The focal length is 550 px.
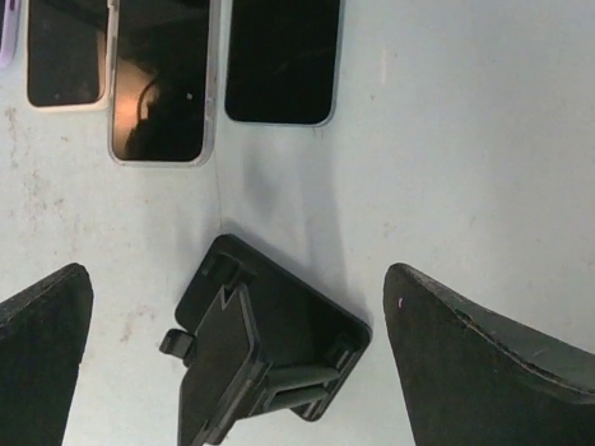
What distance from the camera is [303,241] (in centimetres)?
34.2

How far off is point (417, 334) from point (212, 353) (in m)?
0.160

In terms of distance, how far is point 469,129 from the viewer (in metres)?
0.314

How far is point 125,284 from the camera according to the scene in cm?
37.8

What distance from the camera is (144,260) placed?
1.223 ft

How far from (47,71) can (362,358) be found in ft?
0.964

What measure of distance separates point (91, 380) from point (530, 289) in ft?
0.974

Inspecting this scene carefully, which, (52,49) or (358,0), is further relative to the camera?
(52,49)

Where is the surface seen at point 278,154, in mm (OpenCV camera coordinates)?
(-13, -43, 345)

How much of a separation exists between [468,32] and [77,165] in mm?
273

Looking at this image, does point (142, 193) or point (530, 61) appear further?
point (142, 193)

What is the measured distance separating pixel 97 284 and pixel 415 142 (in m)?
0.238

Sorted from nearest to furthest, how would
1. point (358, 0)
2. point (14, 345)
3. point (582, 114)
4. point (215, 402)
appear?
1. point (14, 345)
2. point (215, 402)
3. point (582, 114)
4. point (358, 0)

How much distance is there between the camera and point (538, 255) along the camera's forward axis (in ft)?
1.009

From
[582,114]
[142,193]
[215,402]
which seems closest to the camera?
[215,402]

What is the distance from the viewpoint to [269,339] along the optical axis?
321mm

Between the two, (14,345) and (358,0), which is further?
(358,0)

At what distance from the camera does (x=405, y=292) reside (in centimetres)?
13.5

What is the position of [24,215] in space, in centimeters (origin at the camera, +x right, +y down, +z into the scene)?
(-20.9, -0.5, 40.0)

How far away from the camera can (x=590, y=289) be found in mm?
301

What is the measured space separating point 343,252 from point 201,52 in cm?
15.5

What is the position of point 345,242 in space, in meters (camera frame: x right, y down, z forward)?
(0.028, 0.012, 0.335)

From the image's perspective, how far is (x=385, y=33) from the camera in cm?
32.5
